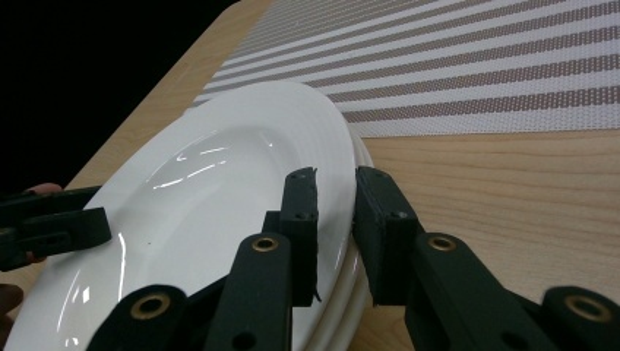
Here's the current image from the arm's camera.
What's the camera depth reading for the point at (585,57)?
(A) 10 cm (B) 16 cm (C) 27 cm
(B)
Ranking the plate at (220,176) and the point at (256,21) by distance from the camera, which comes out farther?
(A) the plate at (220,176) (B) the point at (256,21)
(B)
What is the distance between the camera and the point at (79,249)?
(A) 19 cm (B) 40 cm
(A)
